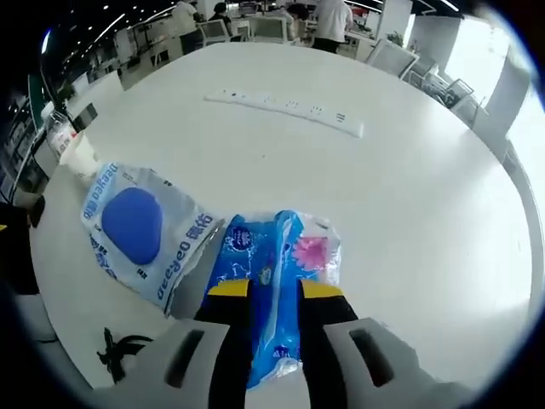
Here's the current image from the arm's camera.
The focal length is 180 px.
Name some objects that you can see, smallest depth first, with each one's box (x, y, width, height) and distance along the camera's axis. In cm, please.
- white wipes package: [81, 163, 140, 151], 14.3 cm
- white power strip: [204, 89, 160, 49], 26.1 cm

